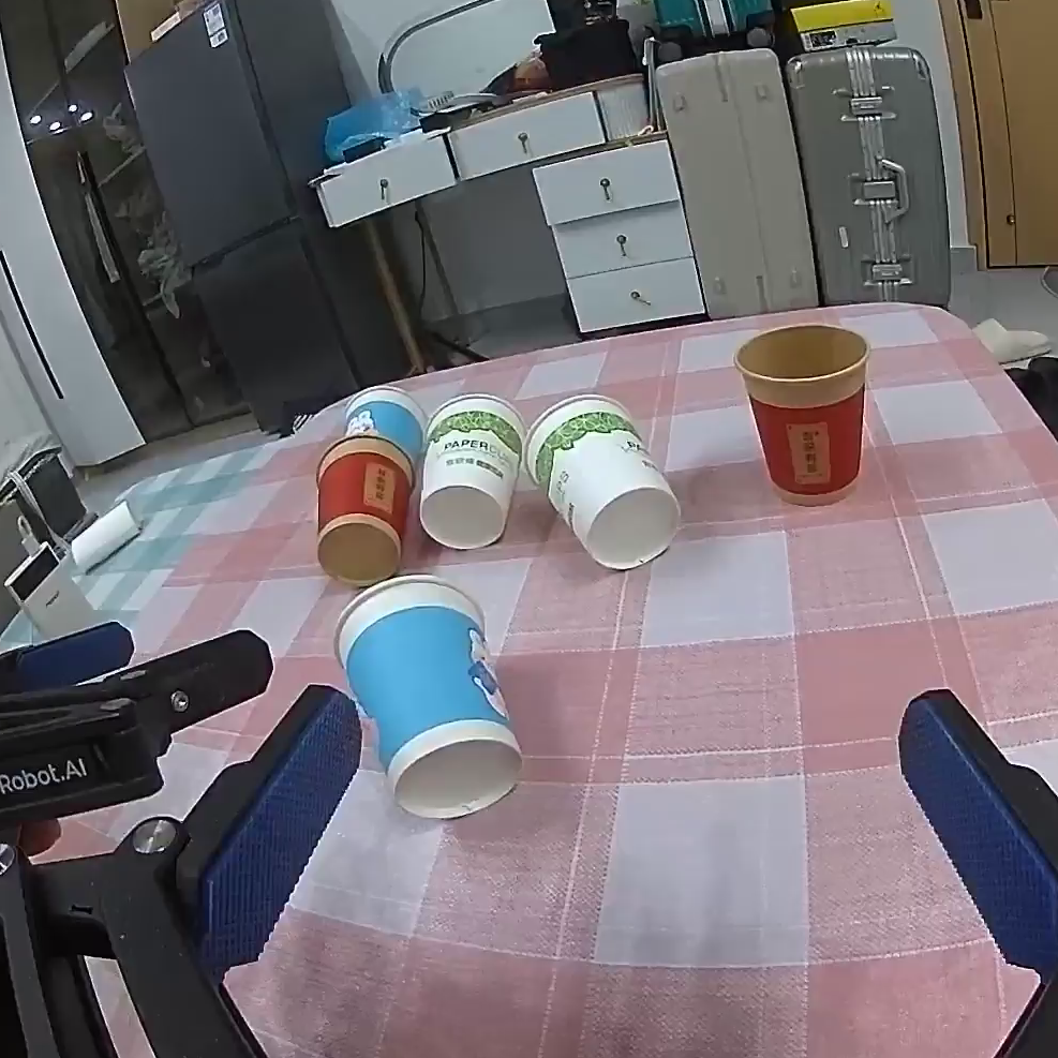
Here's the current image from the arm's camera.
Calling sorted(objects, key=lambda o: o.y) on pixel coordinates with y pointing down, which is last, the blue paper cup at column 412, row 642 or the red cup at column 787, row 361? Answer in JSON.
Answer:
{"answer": "the blue paper cup"}
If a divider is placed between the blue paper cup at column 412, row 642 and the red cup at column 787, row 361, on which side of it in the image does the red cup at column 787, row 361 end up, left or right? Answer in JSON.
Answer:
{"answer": "right"}
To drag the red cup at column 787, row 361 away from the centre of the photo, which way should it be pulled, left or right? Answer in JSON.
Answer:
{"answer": "right"}
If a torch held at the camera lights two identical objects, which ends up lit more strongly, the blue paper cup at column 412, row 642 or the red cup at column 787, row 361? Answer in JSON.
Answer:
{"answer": "the blue paper cup"}
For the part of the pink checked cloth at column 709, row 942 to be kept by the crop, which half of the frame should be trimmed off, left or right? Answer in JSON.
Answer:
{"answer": "left"}
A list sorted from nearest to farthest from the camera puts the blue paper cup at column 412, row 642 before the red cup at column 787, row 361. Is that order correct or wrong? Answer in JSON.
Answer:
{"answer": "correct"}
